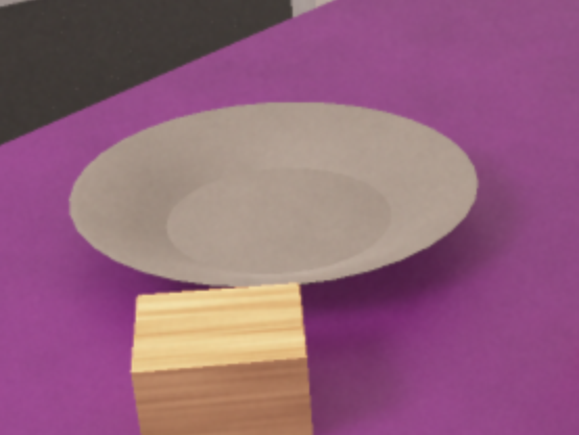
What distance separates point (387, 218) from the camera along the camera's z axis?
55.6cm

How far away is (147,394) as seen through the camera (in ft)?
1.393

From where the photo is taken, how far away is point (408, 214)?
55.1 centimetres

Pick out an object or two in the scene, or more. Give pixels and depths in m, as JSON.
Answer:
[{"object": "block", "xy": [220, 369], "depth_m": 0.421}, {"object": "plate", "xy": [272, 193], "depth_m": 0.582}]

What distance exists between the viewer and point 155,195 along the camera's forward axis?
57.7cm

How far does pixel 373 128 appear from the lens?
1.986 ft

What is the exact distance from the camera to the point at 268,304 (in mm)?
449

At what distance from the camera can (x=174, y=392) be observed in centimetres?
42.5

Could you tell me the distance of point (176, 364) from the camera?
1.384 feet
